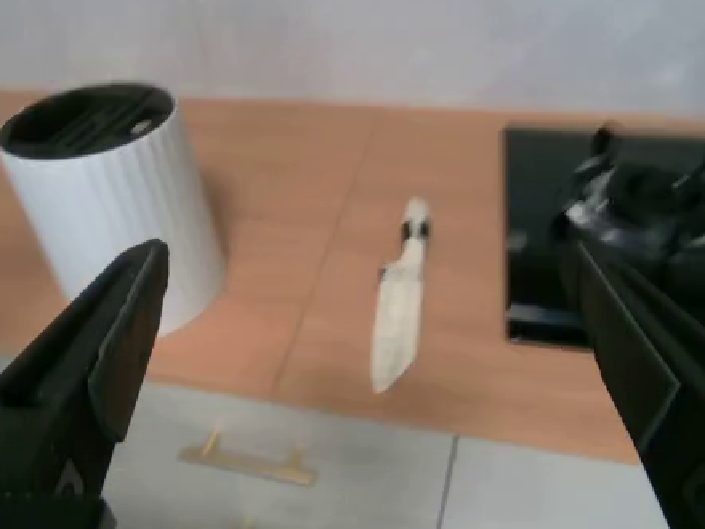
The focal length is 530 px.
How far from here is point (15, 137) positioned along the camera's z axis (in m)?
0.390

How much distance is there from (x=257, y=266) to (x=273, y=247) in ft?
0.111

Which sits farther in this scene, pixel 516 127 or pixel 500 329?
pixel 516 127

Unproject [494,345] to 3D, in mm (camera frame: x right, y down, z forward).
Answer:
(125, 72, 469)

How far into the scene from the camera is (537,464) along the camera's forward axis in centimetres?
44.0

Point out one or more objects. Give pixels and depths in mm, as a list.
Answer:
- knife (399, 298): 498 mm
- holder (114, 194): 385 mm

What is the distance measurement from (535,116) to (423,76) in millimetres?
186

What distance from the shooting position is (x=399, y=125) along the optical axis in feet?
2.552

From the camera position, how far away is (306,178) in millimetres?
683

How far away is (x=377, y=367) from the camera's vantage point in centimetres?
44.8

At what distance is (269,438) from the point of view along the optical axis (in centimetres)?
52.7

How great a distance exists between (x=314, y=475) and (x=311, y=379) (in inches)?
6.21

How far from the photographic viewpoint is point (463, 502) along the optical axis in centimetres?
51.7

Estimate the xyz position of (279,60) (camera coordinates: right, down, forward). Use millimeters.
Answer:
(-124, -345, 877)

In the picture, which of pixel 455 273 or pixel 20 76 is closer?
pixel 455 273

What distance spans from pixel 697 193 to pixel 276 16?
2.092ft

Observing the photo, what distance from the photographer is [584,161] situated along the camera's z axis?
0.677m

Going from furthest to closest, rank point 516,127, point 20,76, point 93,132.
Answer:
point 20,76
point 516,127
point 93,132
